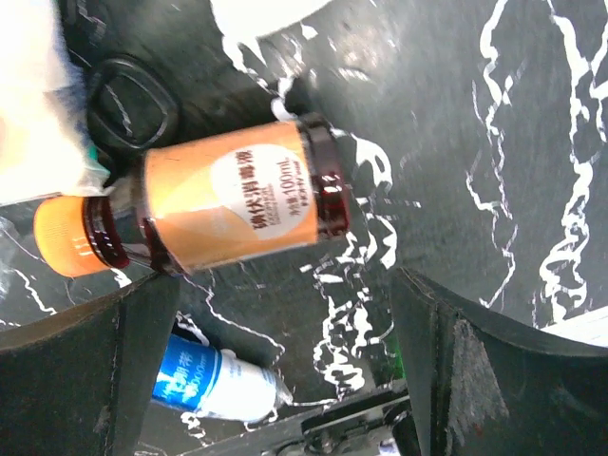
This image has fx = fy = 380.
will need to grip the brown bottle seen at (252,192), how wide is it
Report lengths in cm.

4.0 cm

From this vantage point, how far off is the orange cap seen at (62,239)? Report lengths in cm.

Approximately 11.7 cm.

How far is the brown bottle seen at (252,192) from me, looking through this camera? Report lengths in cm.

11.2 cm or so.

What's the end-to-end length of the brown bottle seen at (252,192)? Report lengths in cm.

9.8 cm, roughly.

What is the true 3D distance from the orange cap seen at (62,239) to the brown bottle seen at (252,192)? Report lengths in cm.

Approximately 6.3 cm.

